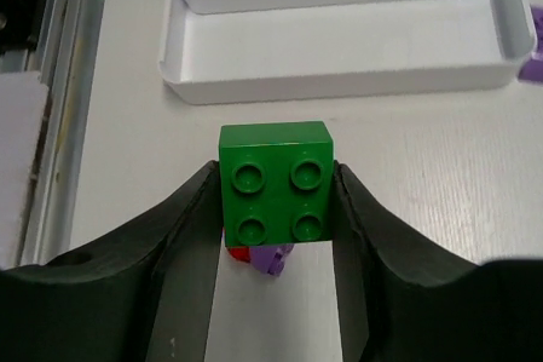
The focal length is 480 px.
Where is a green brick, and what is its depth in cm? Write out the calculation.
Position in the image: (276, 183)
Edge pixels: (274, 124), (280, 245)
Apparent span = sqrt((280 - 274)**2 + (245 - 124)**2) = 121 px
Physical span ~ 3.5 cm
Depth = focal length * physical span / apparent span = 480 * 3.5 / 121 = 13.9 cm
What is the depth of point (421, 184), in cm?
33.9
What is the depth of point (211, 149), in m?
0.368
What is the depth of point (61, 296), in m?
0.047
